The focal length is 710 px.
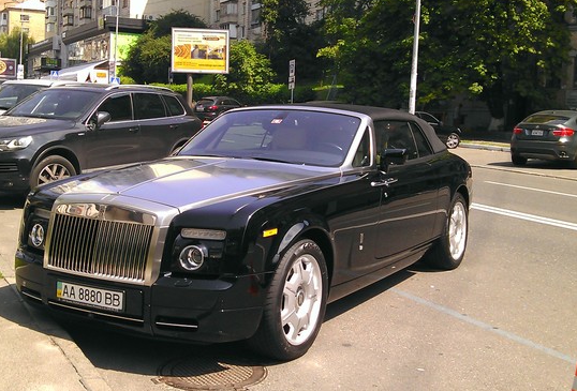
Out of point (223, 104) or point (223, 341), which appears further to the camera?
point (223, 104)

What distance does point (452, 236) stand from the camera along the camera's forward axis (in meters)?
7.59

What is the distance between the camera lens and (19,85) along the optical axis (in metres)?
14.4

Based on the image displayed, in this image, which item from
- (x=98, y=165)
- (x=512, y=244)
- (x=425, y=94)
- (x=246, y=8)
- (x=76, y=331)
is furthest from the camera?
(x=246, y=8)

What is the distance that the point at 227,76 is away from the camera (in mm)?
58306

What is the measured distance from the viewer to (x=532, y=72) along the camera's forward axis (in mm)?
36916

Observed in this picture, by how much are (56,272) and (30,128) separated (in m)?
6.17

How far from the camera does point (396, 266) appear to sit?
629 cm

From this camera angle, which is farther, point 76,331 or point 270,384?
point 76,331

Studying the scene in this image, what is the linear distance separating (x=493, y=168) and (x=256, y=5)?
52682 millimetres

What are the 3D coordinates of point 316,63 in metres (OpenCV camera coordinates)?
(2.41, -11.20, 60.00)

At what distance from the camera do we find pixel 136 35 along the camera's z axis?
77117mm

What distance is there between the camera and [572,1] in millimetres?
35222

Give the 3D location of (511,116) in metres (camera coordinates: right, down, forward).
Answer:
(13.17, -4.71, 42.24)

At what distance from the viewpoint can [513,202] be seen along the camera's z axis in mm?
12828

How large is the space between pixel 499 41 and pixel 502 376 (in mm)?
31832

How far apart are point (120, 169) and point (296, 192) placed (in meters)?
1.55

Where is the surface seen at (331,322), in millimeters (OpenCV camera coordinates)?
(344, 1013, 5645)

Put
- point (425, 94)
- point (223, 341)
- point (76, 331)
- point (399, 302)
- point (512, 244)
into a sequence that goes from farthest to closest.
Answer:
point (425, 94) > point (512, 244) > point (399, 302) > point (76, 331) > point (223, 341)

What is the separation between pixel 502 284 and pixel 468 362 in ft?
7.74

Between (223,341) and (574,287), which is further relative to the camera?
(574,287)

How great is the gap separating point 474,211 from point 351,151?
21.0 feet

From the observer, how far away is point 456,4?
34871mm
